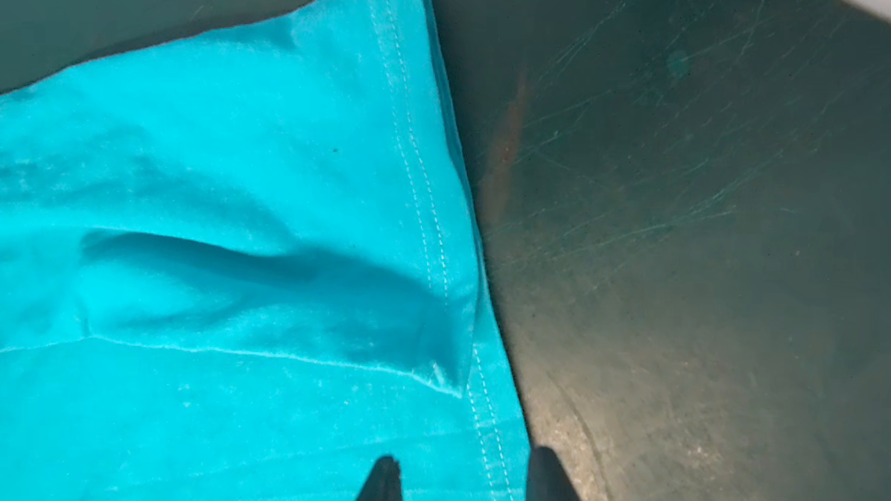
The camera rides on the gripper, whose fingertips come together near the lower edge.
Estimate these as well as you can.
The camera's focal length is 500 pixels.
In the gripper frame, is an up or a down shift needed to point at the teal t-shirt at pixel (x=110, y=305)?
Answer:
Down
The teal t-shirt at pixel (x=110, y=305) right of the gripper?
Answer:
No
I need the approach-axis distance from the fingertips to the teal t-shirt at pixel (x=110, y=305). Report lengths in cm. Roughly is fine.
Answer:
10 cm
